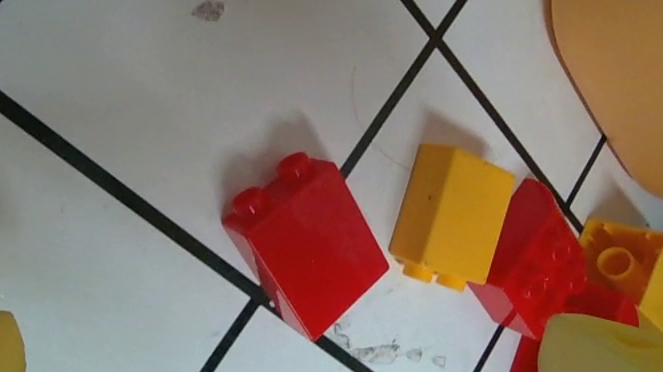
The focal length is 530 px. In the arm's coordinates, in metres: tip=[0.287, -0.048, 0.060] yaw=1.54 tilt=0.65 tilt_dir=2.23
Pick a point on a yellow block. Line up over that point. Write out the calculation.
Yellow block: at (458, 194)
Going straight down, the gripper lands at: (180, 265)
Offset right in the image ≈ 0.084 m
Offset up in the image ≈ 0.015 m
Image right, in the arm's axes = (cos(yaw), sin(yaw)) = (cos(1.54), sin(1.54)) = (0.031, 1.000)
Image up, in the arm's axes = (-sin(yaw), cos(yaw)) = (-1.000, 0.031)
Move = offset right × image right + offset up × image up = 0.084 × (0.031, 1.000) + 0.015 × (-1.000, 0.031) = (-0.012, 0.084) m
Target = tip + move = (0.287, -0.048) + (-0.012, 0.084) = (0.275, 0.036) m
Length of the move = √((-0.012)² + 0.084²) = 0.085 m
Lined up before moving (within 0.02 m)? 0.085 ≥ 0.02, so no
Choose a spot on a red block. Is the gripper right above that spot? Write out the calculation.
Red block: at (298, 230)
Going straight down, the gripper lands at: (180, 265)
Offset right in the image ≈ 0.027 m
Offset up in the image ≈ 0.009 m
Image right, in the arm's axes = (cos(yaw), sin(yaw)) = (cos(1.54), sin(1.54)) = (0.031, 1.000)
Image up, in the arm's axes = (-sin(yaw), cos(yaw)) = (-1.000, 0.031)
Move = offset right × image right + offset up × image up = 0.027 × (0.031, 1.000) + 0.009 × (-1.000, 0.031) = (-0.008, 0.027) m
Target = tip + move = (0.287, -0.048) + (-0.008, 0.027) = (0.279, -0.021) m
Length of the move = √((-0.008)² + 0.027²) = 0.028 m
Lined up (within 0.02 m)? 0.028 ≥ 0.02, so no
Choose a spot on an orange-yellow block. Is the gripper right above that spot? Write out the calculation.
Orange-yellow block: at (642, 263)
Going straight down, the gripper lands at: (180, 265)
Offset right in the image ≈ 0.173 m
Offset up in the image ≈ -0.018 m
Image right, in the arm's axes = (cos(yaw), sin(yaw)) = (cos(1.54), sin(1.54)) = (0.031, 1.000)
Image up, in the arm's axes = (-sin(yaw), cos(yaw)) = (-1.000, 0.031)
Move = offset right × image right + offset up × image up = 0.173 × (0.031, 1.000) + (-0.018) × (-1.000, 0.031) = (0.023, 0.172) m
Target = tip + move = (0.287, -0.048) + (0.023, 0.172) = (0.310, 0.124) m
Length of the move = √(0.023² + 0.172²) = 0.174 m
Lined up (within 0.02 m)? 0.174 ≥ 0.02, so no
